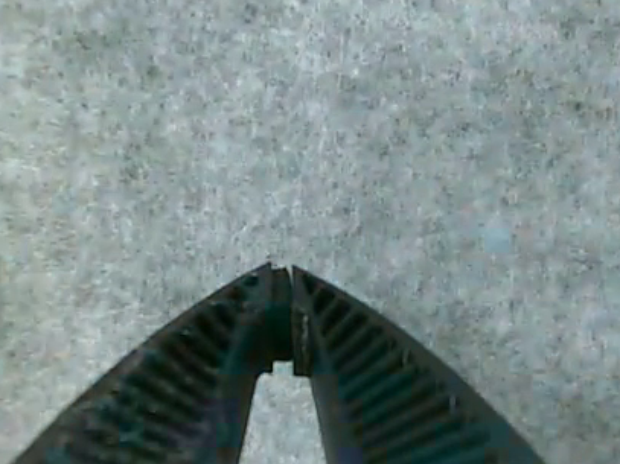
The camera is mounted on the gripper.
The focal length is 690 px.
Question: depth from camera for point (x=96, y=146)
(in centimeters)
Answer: 14.7 cm

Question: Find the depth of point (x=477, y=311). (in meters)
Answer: 0.151 m

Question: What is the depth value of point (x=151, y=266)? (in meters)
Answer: 0.149 m

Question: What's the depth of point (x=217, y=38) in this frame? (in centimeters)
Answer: 14.7 cm

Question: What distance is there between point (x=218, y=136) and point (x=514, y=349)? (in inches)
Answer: 3.1 in

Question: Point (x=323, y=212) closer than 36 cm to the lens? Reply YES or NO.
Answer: YES

